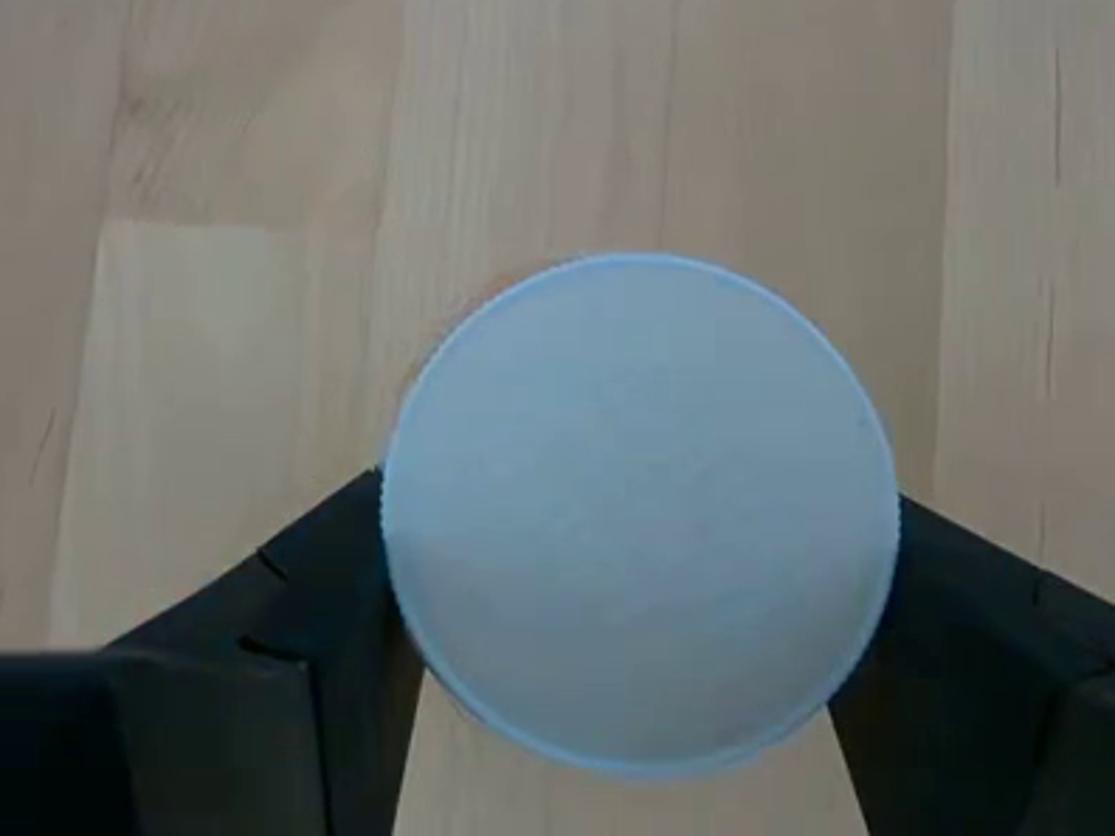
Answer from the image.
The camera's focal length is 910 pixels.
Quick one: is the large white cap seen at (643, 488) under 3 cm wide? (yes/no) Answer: no
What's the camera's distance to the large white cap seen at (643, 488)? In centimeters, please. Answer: 8.0 cm
